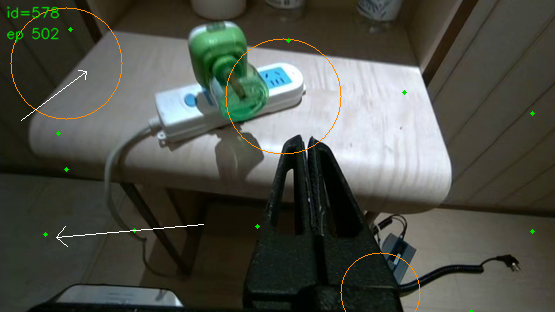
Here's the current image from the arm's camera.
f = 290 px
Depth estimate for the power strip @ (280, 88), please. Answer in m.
approximately 0.333 m
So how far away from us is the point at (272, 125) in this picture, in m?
approximately 0.342 m
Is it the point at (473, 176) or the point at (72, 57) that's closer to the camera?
the point at (72, 57)
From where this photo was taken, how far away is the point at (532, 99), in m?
approximately 0.707 m
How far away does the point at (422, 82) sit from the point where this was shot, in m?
approximately 0.413 m
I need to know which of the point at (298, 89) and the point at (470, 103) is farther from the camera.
the point at (470, 103)
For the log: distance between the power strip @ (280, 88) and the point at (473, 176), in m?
approximately 0.966 m
